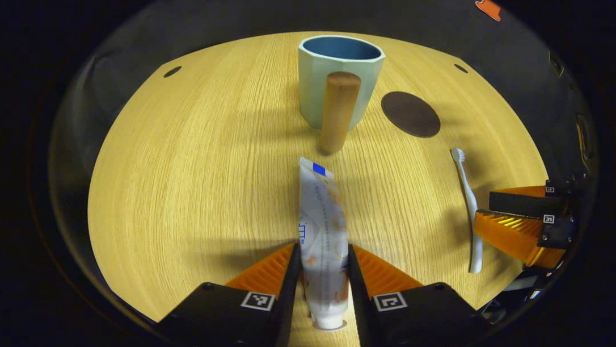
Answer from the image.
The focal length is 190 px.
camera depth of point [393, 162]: 0.17 metres.
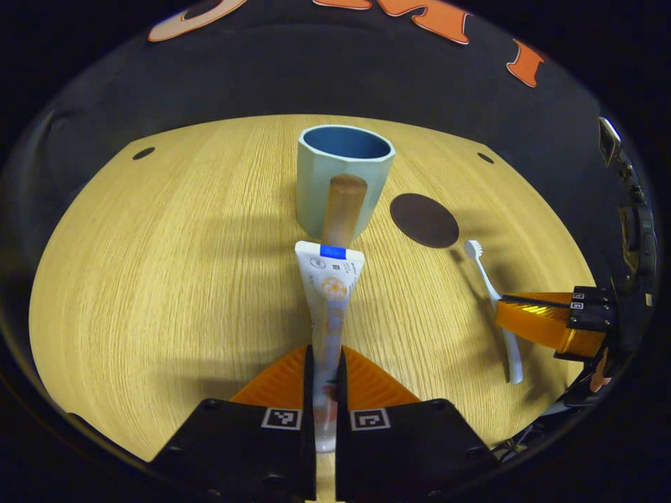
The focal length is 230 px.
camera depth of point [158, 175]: 0.24 metres.
